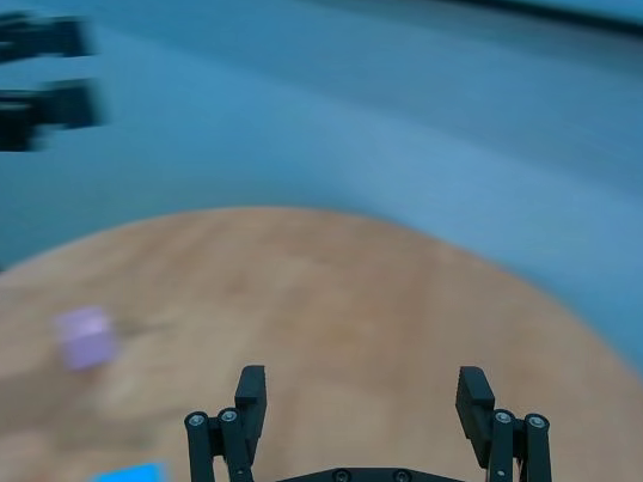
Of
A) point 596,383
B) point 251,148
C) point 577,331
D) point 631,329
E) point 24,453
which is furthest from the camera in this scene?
point 251,148

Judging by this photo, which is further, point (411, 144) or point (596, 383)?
point (411, 144)

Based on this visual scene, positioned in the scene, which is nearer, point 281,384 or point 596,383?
point 281,384

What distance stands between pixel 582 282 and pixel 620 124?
0.159 m

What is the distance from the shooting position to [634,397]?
1.197 feet

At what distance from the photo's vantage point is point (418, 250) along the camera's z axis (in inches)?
20.25

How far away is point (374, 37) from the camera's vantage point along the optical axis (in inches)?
18.92

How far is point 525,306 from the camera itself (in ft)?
1.474

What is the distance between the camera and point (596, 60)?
1.248 ft

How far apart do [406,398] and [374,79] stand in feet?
1.070

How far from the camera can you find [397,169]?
20.90 inches

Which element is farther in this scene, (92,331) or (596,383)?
(596,383)

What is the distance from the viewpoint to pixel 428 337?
1.325 feet

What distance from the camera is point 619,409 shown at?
0.354 metres

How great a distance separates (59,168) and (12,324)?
0.711 meters

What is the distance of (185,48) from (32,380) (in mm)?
465

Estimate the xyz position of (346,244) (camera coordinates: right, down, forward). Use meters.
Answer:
(0.027, 0.004, 0.511)

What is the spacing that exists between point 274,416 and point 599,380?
0.874 ft

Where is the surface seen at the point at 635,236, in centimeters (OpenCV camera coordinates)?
(28.5, -0.4, 41.9)

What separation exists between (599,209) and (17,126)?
0.446 metres

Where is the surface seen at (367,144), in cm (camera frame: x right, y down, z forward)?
(5.3, -11.0, 53.9)

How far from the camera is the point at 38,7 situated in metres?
0.767

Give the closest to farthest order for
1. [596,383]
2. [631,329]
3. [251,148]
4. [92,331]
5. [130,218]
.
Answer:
[92,331] → [596,383] → [631,329] → [251,148] → [130,218]
